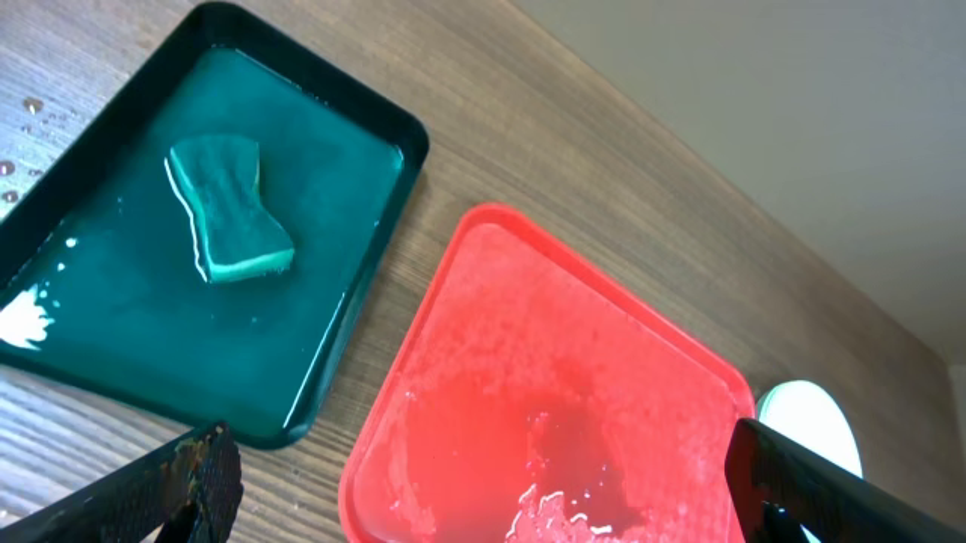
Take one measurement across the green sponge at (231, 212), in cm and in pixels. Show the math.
Actual size ≈ 9.8 cm
Edge pixels: (207, 134), (251, 278)
Size in pixels = √((251 − 207)² + (278 − 134)²) = 151 px
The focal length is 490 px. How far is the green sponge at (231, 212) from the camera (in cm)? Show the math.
Distance = focal length × actual size ÷ size in pixels = 490 × 9.8 ÷ 151 = 31.8 cm
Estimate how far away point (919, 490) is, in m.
0.711
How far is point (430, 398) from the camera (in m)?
0.374
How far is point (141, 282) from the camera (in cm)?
30.0
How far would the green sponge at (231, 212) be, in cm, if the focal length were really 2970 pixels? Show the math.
Distance = focal length × actual size ÷ size in pixels = 2970 × 9.8 ÷ 151 = 192.8 cm
